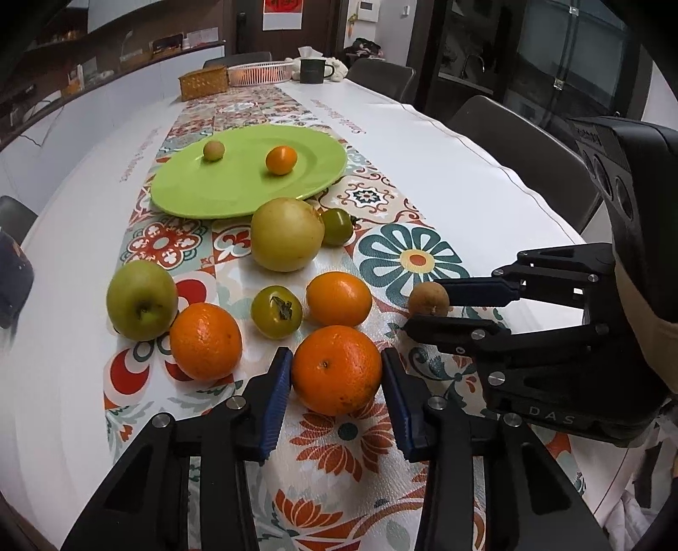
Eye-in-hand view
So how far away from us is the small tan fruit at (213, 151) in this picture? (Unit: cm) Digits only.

25.3

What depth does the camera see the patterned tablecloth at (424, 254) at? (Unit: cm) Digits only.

20.2

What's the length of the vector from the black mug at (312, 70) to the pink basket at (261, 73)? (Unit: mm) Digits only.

174

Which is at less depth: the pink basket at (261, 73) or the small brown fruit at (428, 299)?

small brown fruit

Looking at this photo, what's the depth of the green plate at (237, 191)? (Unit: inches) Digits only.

9.0

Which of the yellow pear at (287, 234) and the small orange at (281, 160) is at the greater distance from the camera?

small orange

